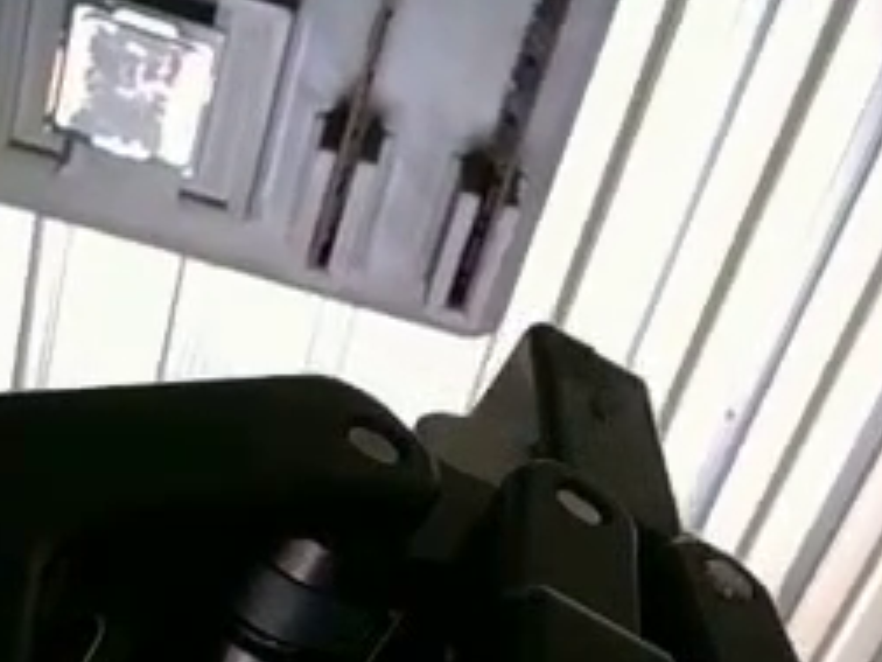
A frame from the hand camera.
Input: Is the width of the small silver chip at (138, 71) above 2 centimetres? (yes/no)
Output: Yes
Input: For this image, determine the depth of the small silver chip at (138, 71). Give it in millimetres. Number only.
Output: 326
